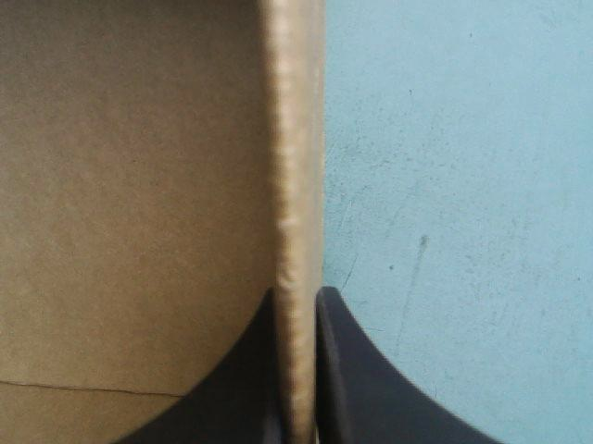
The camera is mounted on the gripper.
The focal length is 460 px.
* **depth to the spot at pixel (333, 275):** 40 cm.
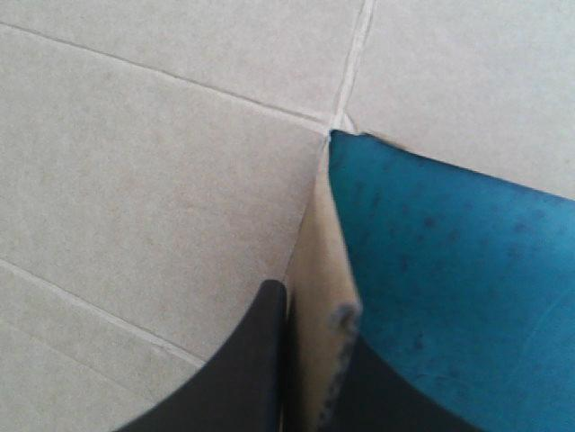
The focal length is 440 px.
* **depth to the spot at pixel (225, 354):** 8 cm.
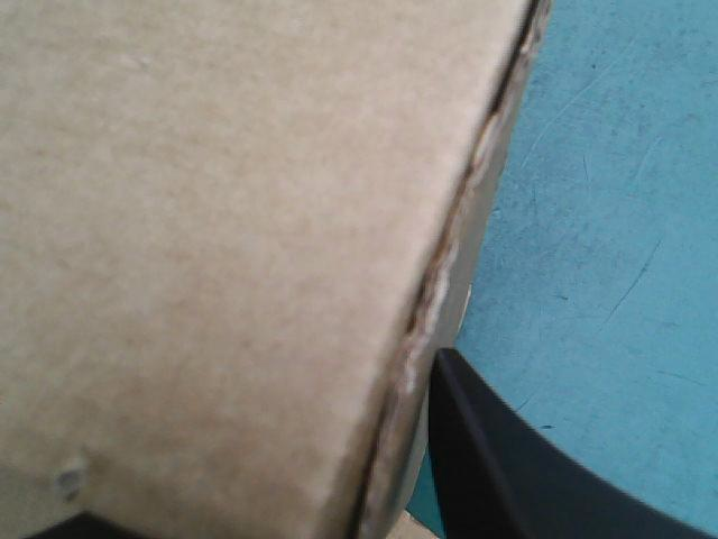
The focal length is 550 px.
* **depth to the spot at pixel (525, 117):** 28 cm.
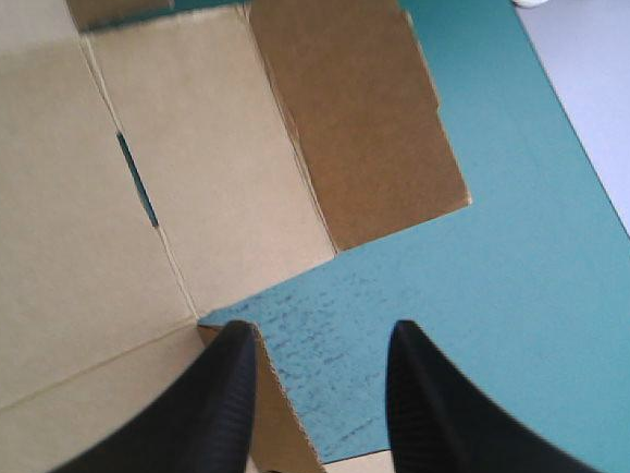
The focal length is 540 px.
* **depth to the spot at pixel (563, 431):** 42 cm.
